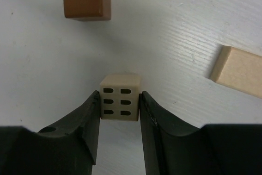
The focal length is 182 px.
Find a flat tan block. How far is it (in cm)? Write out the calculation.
Location: (242, 76)
Edges: (238, 90), (250, 52)
Size in pixels = sqrt((250 - 238)^2 + (90 - 52)^2) = 40 px
True size ≈ 2.9 cm
Distance = focal length * true size / size in pixels = 182 * 2.9 / 40 = 13.2 cm
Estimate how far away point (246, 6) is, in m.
0.138
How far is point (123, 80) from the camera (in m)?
0.139
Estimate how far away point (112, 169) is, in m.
0.178
